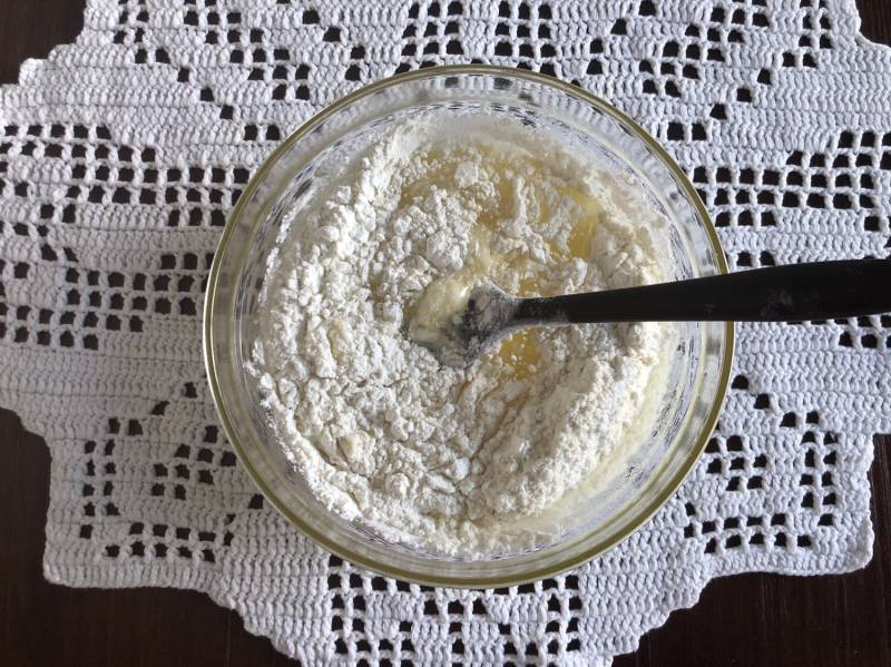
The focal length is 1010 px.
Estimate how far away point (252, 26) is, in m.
0.505
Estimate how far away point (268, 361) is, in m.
0.442
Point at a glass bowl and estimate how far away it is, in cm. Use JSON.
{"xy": [324, 164], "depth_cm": 46.0}
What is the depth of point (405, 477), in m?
0.437
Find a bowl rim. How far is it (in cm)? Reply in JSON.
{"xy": [424, 577], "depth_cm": 42.4}
